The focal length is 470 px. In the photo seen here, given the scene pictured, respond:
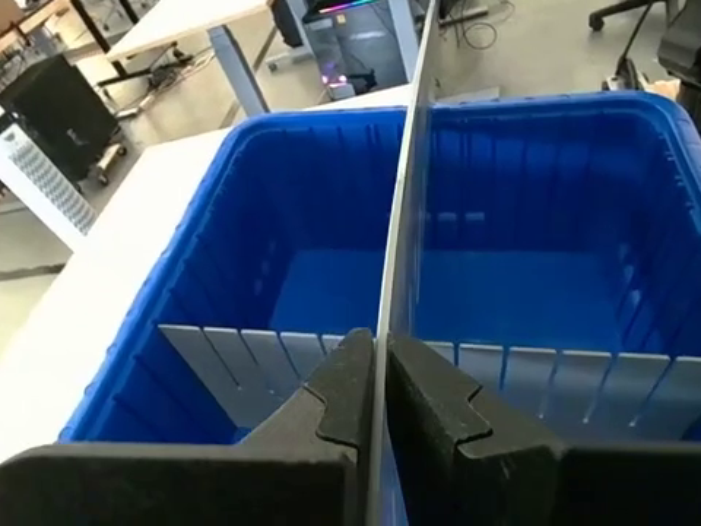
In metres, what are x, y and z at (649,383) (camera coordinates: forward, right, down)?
(0.317, 0.198, 0.080)

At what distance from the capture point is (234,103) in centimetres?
332.0

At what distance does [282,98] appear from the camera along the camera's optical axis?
120.70 inches

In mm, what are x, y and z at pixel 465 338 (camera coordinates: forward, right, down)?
(485, 116, 77)

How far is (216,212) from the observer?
45.3 cm

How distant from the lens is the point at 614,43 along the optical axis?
2.477 metres

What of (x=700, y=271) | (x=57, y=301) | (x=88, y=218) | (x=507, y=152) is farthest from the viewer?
(x=88, y=218)

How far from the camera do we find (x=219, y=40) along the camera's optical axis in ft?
6.985

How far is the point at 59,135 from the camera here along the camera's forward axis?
2840 mm

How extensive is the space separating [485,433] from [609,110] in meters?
0.454

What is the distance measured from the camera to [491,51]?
110.40 inches

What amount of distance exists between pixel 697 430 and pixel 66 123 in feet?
11.296

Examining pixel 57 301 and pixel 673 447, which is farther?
pixel 57 301

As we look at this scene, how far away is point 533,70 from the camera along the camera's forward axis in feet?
8.306

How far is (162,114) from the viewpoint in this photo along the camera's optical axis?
11.785 feet

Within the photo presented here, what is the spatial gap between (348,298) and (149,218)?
0.550 meters

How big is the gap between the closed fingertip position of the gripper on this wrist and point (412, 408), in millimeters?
31

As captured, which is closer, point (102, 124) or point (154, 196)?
point (154, 196)

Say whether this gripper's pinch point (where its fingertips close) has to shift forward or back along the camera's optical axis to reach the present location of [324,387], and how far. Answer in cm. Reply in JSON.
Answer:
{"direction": "back", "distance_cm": 3.6}

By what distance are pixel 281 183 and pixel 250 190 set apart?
2.03 inches

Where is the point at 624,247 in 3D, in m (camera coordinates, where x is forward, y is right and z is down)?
(0.458, 0.261, -0.015)

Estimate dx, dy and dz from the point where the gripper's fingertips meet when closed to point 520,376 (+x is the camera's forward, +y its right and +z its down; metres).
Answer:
(0.227, 0.113, 0.060)

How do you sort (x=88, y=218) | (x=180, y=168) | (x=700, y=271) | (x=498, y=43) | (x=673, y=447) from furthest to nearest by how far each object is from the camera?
(x=498, y=43)
(x=88, y=218)
(x=180, y=168)
(x=700, y=271)
(x=673, y=447)

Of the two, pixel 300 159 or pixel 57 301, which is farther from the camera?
pixel 57 301

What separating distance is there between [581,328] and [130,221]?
830mm

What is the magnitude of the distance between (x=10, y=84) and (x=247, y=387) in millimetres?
3277

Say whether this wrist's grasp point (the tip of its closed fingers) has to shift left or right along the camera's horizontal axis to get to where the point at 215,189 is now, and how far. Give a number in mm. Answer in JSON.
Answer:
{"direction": "left", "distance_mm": 140}
